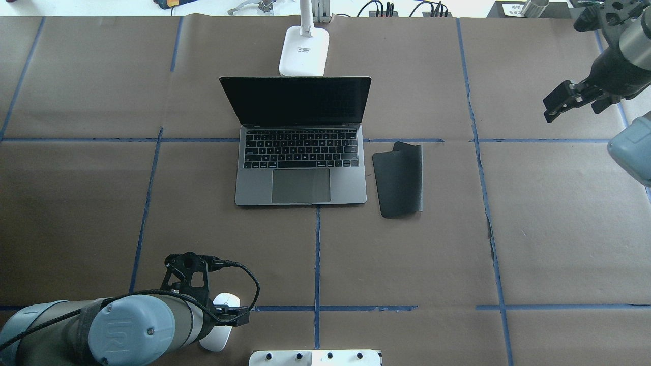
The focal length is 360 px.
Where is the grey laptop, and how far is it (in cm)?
(300, 142), 89.0 cm
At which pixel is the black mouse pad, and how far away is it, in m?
(399, 171), 0.862 m
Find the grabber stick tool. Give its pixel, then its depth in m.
(265, 5), 1.169 m
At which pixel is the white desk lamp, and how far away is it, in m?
(303, 53), 0.966 m
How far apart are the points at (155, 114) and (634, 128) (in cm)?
96.1
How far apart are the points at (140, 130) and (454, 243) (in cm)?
81.4
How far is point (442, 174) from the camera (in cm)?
86.6
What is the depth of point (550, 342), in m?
0.738
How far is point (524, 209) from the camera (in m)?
0.835
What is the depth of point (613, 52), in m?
0.502
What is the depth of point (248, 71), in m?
0.974
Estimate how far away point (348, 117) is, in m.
0.904
